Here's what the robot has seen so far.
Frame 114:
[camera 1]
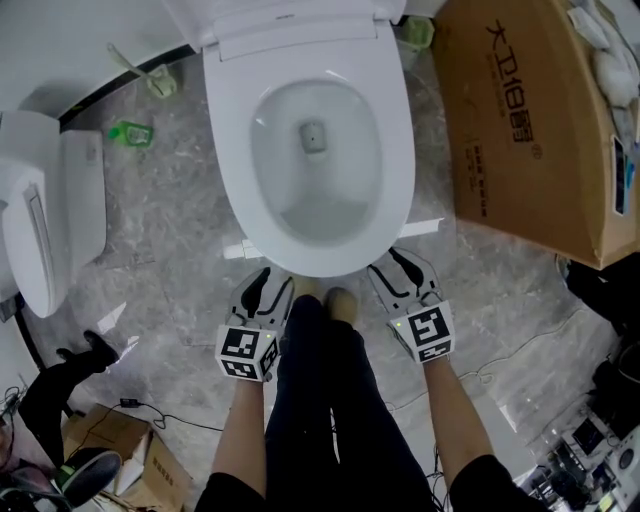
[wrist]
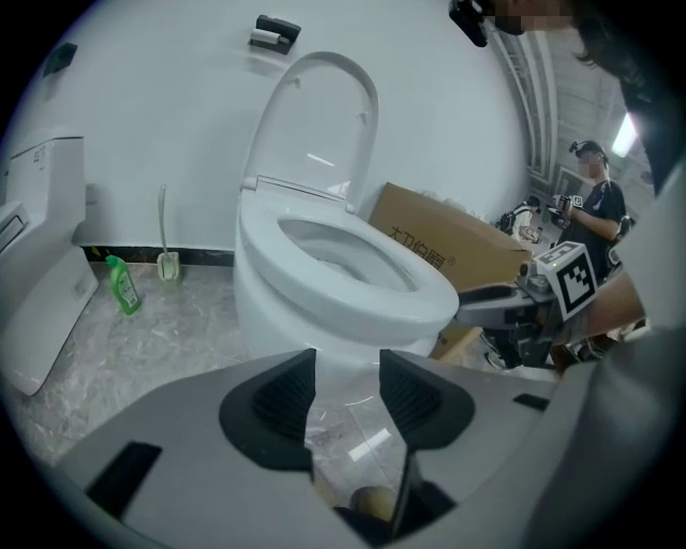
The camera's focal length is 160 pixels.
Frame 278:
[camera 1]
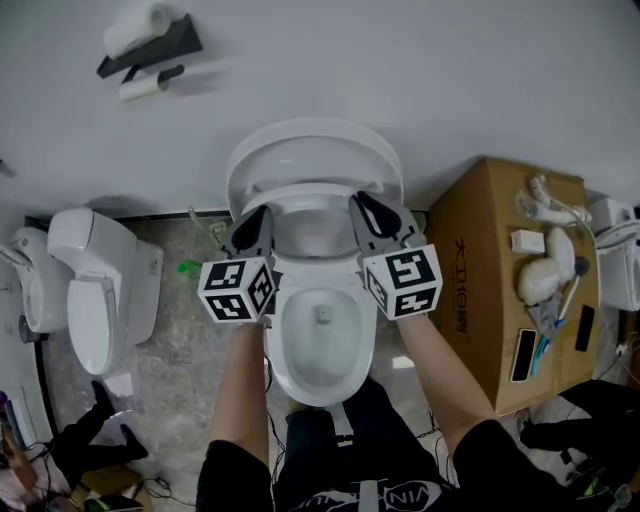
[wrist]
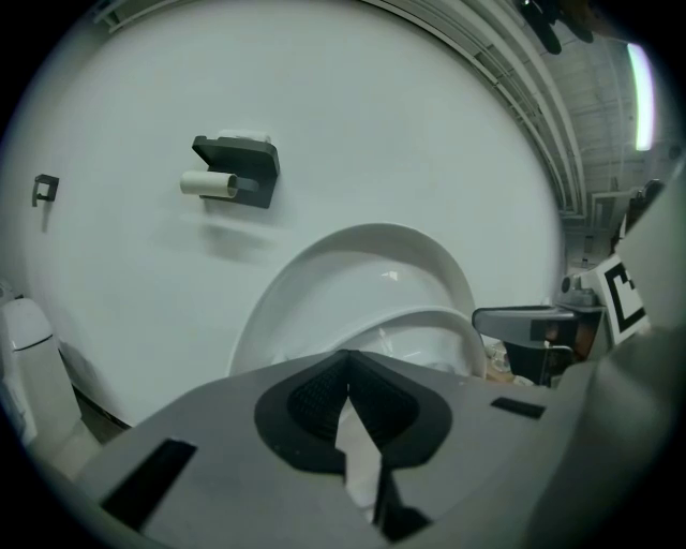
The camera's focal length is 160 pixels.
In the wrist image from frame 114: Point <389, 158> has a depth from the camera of 780 millimeters.
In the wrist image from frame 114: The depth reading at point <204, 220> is 572 millimeters.
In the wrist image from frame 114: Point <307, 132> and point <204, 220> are 578 millimeters apart.
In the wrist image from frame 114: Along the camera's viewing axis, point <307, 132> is 396 millimeters out.
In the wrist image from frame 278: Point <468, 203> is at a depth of 480 millimeters.
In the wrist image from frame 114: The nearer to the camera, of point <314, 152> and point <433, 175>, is point <314, 152>.
